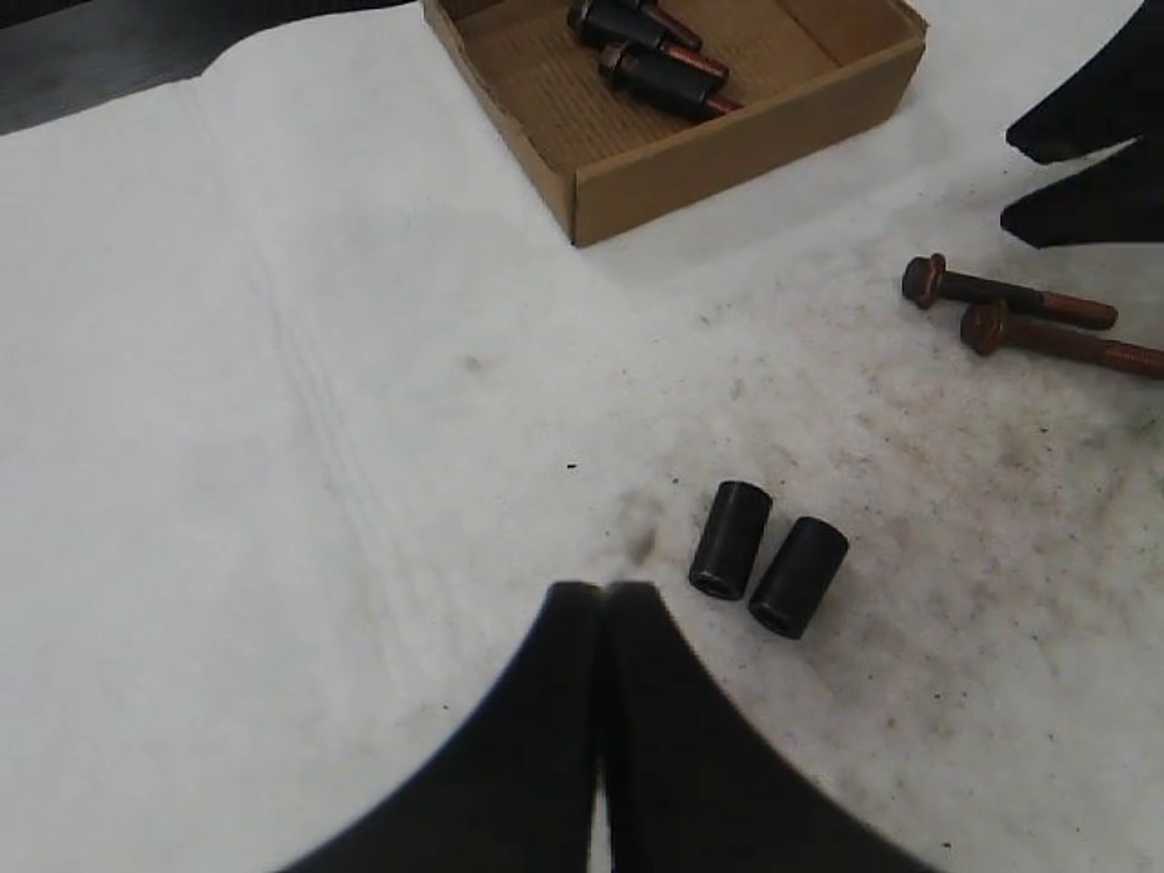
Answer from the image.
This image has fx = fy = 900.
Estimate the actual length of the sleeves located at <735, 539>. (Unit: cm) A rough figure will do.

4 centimeters

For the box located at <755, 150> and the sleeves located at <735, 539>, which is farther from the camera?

the box

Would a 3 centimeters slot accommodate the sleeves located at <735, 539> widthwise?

yep

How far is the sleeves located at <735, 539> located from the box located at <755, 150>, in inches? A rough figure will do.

6 inches

